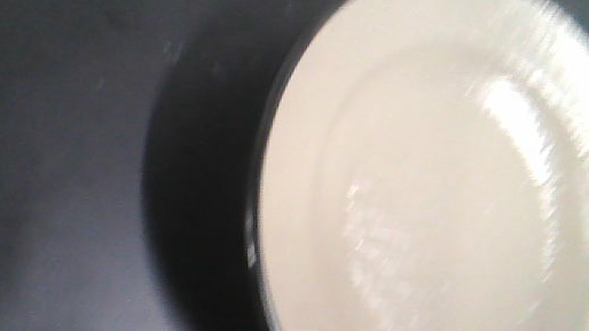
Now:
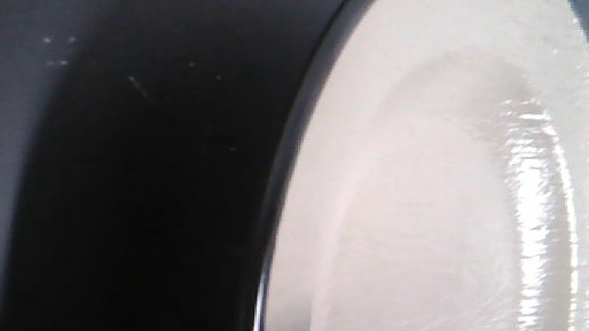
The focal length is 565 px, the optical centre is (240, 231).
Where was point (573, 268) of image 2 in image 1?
[585, 214]
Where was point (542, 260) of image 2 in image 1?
[552, 206]
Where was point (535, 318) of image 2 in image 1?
[551, 256]
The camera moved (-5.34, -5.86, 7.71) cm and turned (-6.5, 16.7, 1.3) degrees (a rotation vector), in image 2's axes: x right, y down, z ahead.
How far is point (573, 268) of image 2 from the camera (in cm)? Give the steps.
In image 1: (585, 214)
Lens distortion: small
With the camera's turn undone = (585, 214) rotated by (6.5, -16.7, -1.3) degrees = (389, 150)
Parallax in x = 389 − 573 = -184 px
Pixels from centre = 389 − 240 = 149 px
Depth = (focal length × move right − pixels from centre × move ahead) ÷ parallax = (565 × (-5.34) − 149 × 7.71) ÷ (-184) = (-3017.1 − 1148.79) ÷ (-184) = -4165.89 ÷ (-184) = 22.6 cm
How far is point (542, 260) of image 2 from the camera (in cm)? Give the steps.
In image 1: (552, 206)
Lens distortion: small
With the camera's turn undone = (552, 206) rotated by (6.5, -16.7, -1.3) degrees = (363, 142)
Parallax in x = 363 − 542 = -179 px
Pixels from centre = 363 − 240 = 123 px
Depth = (focal length × move right − pixels from centre × move ahead) ÷ parallax = (565 × (-5.34) − 123 × 7.71) ÷ (-179) = (-3017.1 − 948.33) ÷ (-179) = -3965.43 ÷ (-179) = 22.2 cm
